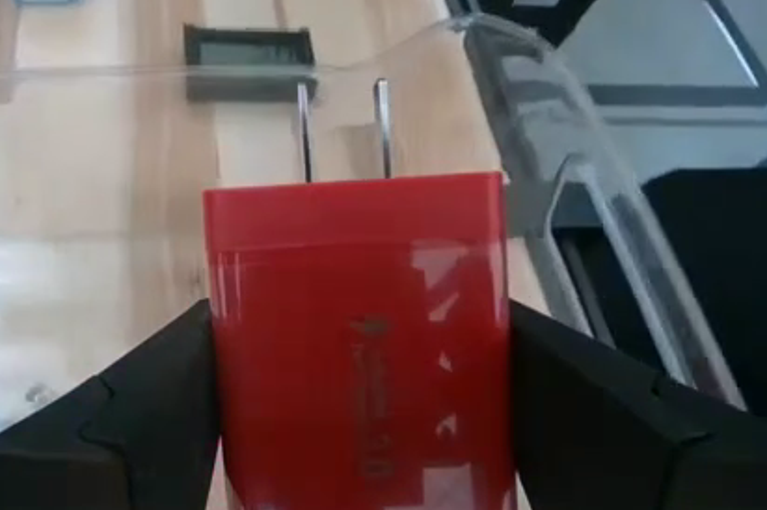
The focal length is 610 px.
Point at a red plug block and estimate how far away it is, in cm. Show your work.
Pixel: (360, 354)
Edges: (218, 371), (508, 353)
Size in pixels = √((508 − 218)² + (371 − 353)²) = 291 px
Actual size ≈ 4.3 cm
Depth = focal length × actual size ÷ size in pixels = 610 × 4.3 ÷ 291 = 9.0 cm
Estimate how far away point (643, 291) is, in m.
0.160
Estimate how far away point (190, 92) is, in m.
0.291
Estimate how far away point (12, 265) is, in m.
0.233
